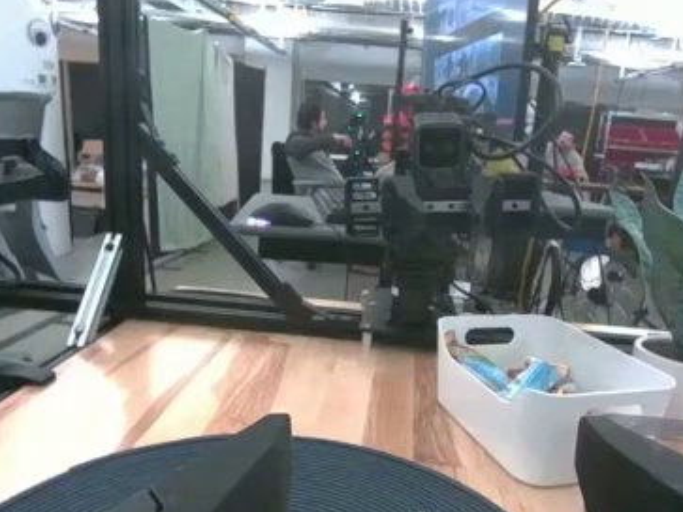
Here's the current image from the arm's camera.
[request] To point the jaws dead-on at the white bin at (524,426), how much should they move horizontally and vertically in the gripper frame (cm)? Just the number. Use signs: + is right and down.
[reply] [10.2, 17.9]
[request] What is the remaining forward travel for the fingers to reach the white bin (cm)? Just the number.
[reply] 32.6
